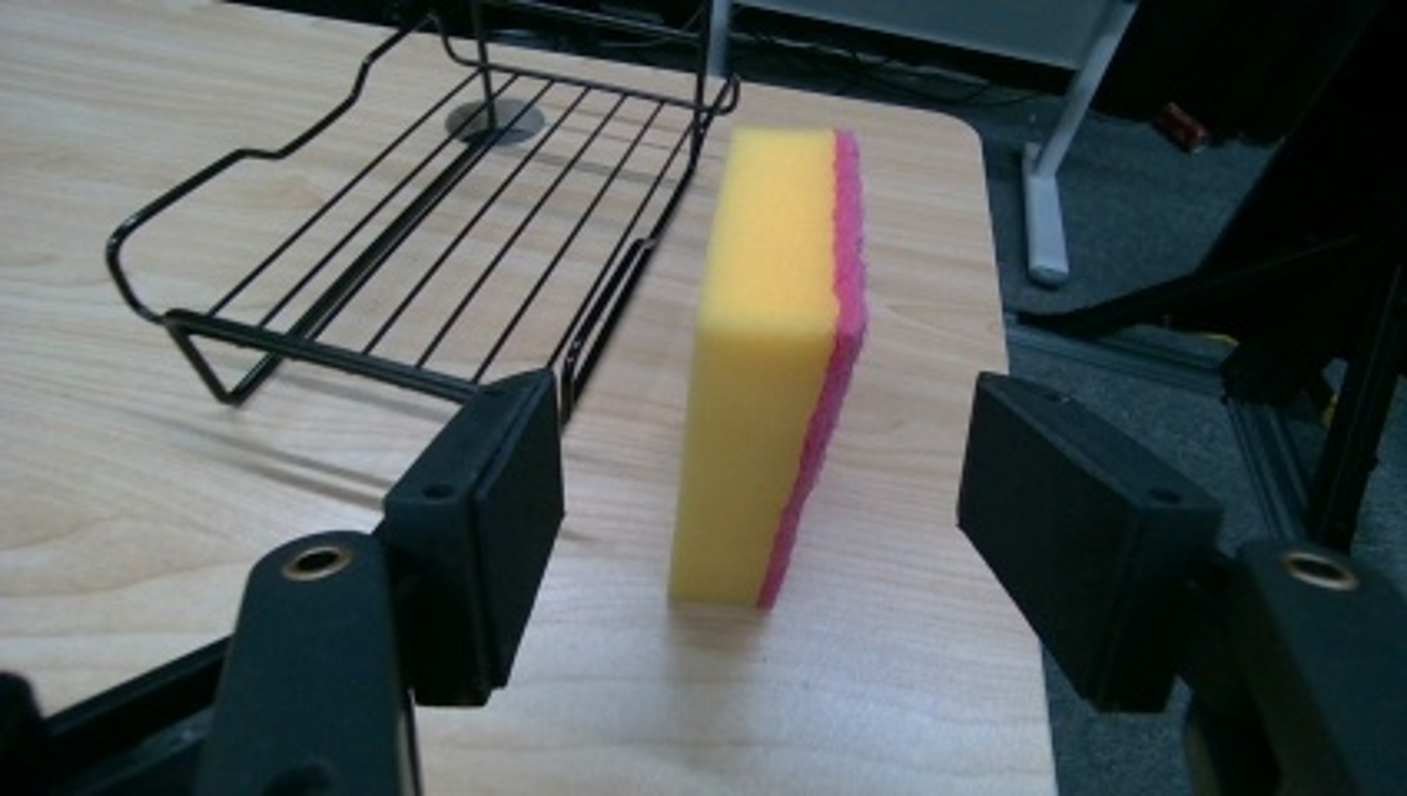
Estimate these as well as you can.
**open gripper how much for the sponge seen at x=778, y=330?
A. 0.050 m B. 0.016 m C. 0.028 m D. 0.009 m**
C.

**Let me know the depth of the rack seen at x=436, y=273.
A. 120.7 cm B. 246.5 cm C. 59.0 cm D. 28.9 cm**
D.

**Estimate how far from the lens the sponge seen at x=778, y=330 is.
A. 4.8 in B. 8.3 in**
A.

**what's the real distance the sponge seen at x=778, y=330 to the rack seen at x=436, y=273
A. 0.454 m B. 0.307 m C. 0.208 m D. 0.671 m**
C.

